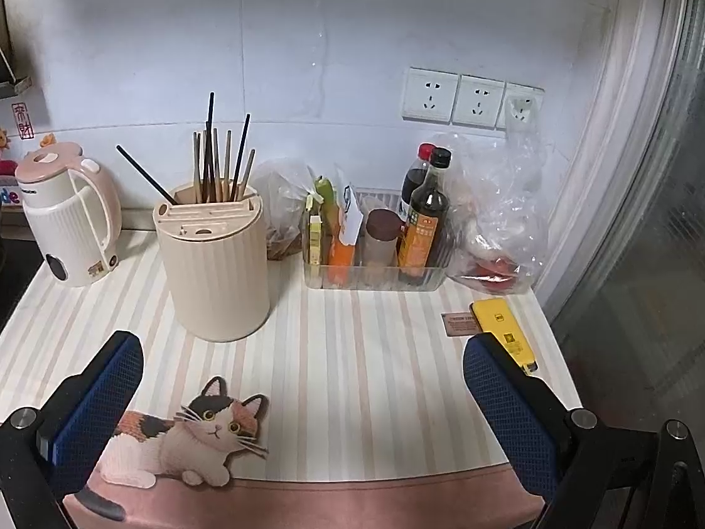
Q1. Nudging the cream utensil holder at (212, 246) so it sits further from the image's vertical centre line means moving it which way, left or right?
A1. Left.

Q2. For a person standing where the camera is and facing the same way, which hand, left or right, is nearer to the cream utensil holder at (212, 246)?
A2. Left.

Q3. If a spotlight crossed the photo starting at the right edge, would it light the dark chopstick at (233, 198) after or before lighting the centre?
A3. After.

